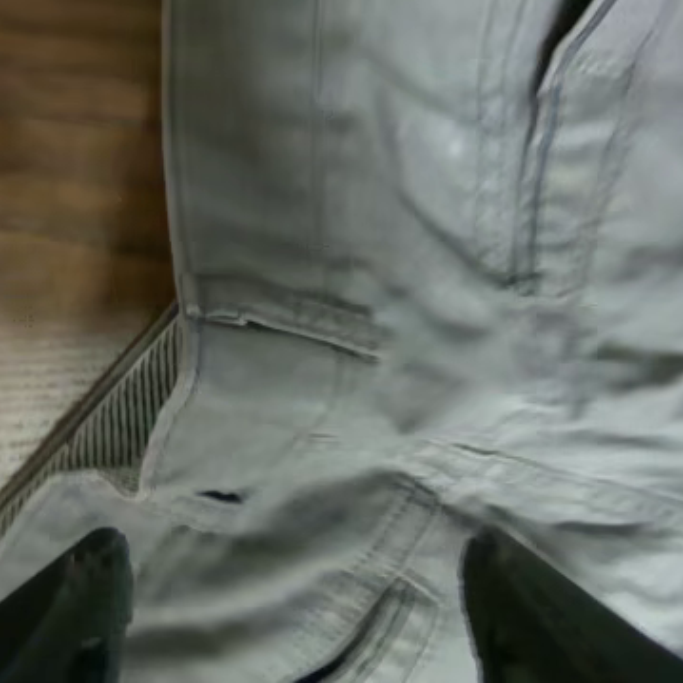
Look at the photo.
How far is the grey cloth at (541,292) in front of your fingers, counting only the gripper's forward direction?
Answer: 11.4 centimetres
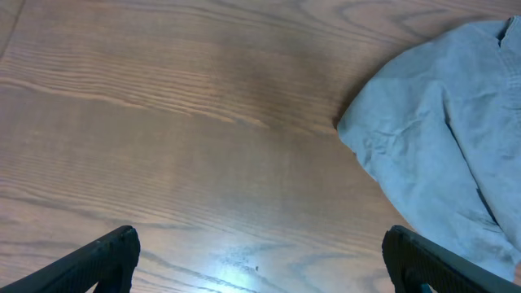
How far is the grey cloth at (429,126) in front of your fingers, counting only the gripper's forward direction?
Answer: 29.7 centimetres
